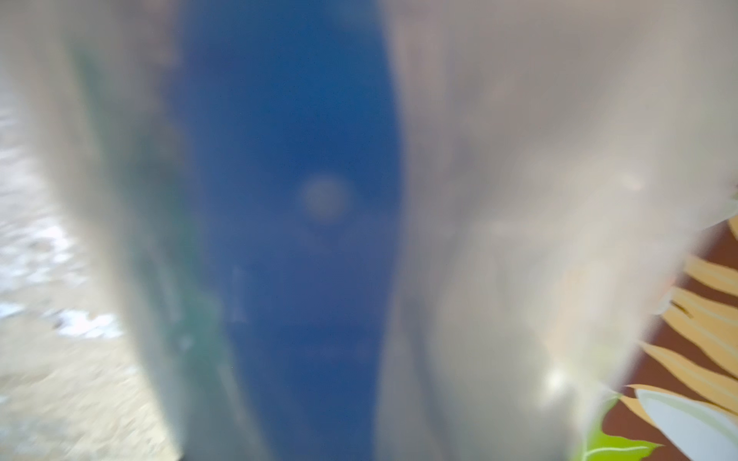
depth gap the spot at pixel <482, 418> vs the spot at pixel <379, 441>	3.5 cm
distance from the spot at pixel <62, 399> to the spot at pixel <108, 243>	6.7 cm
the spot at pixel <85, 279> ↔ the spot at pixel <482, 418> distance	24.1 cm
depth to the spot at pixel <77, 367>	9.2 cm
